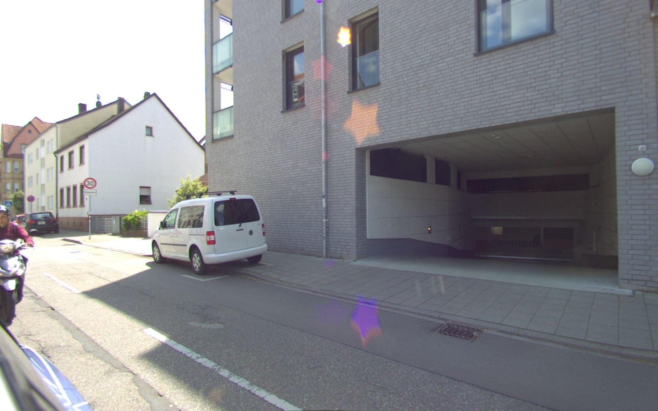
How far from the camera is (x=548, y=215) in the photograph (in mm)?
19170

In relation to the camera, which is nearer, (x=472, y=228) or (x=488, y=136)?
(x=488, y=136)

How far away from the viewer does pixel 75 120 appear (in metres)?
33.2

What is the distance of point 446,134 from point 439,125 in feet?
0.98

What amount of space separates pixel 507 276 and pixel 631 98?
1640 cm

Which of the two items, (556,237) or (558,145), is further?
(556,237)

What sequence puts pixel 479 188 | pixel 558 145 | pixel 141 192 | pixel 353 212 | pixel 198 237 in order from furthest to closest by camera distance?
pixel 141 192 → pixel 479 188 → pixel 558 145 → pixel 353 212 → pixel 198 237

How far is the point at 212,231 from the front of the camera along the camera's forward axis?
781 centimetres

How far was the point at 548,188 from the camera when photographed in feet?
63.7

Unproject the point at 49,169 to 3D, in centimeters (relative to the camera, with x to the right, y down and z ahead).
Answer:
(-2770, -342, 3458)

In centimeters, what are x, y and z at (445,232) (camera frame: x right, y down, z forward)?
(489, 112, 1380)

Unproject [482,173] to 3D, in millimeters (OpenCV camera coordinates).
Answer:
(8735, -1680, 18903)

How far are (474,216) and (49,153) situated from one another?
130 ft

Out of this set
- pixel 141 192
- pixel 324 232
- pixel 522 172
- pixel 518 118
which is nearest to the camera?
pixel 518 118

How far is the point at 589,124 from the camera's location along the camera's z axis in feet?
28.6

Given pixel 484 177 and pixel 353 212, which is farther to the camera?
pixel 484 177

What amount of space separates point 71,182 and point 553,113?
33836 millimetres

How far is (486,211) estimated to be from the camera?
67.9 feet

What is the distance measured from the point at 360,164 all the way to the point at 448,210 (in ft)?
21.1

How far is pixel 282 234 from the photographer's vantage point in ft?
36.3

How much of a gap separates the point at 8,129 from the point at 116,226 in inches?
2425

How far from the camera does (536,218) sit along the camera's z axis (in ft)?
63.8

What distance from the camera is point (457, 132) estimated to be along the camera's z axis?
7.66 meters
